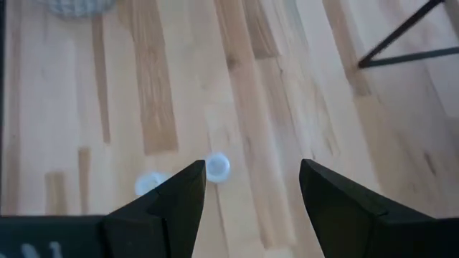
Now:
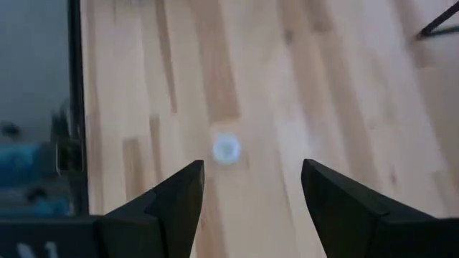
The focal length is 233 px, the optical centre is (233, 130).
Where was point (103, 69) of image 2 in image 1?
[28, 94]
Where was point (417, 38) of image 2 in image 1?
[357, 68]
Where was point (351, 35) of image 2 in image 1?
[294, 63]
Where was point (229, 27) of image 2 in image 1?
[170, 51]
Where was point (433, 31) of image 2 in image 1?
[372, 61]
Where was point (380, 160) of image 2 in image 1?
hidden
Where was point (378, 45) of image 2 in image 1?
[320, 74]
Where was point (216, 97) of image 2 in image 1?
[152, 126]
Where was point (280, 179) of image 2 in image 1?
[218, 215]
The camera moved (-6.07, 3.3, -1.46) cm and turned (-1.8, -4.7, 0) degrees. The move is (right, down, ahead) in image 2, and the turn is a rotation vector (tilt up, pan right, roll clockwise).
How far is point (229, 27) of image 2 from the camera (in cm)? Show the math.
In image 1: (170, 51)
Lens distortion: small
With the camera's turn undone = (170, 51) rotated by (1.8, 4.7, 0) degrees = (190, 44)
Shift in x = 190 - 229 = -39 px
Pixels from centre = 190 - 233 = -43 px
Depth = (focal length * move right - pixels from centre * move ahead) / shift = (233 * (-6.07) - (-43) * (-1.46)) / (-39) = (-1414.31 - 62.78) / (-39) = -1477.09 / (-39) = 37.9 cm
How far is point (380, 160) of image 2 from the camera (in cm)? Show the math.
In image 1: hidden, so can't triangulate
Depth by eye ~ 31.9 cm
